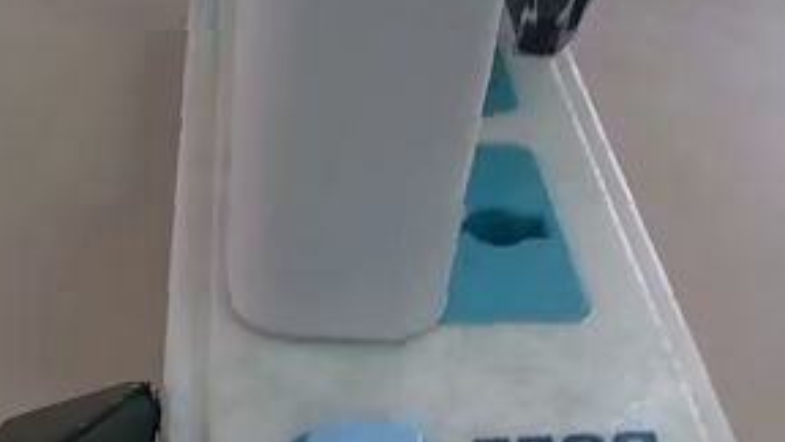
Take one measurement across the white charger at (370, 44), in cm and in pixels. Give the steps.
Real size ≈ 2.3 cm
Edge pixels: (231, 36), (492, 52)
Size in the image = √((492 − 231)² + (52 − 36)²) = 261 px
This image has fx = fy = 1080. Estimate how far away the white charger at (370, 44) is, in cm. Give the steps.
Distance = focal length × real size ÷ size in the image = 1080 × 2.3 ÷ 261 = 9.5 cm
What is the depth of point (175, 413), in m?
0.106
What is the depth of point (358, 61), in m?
0.092
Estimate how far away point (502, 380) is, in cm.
11.3
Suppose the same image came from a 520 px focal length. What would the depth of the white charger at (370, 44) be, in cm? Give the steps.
Distance = focal length × real size ÷ size in the image = 520 × 2.3 ÷ 261 = 4.6 cm
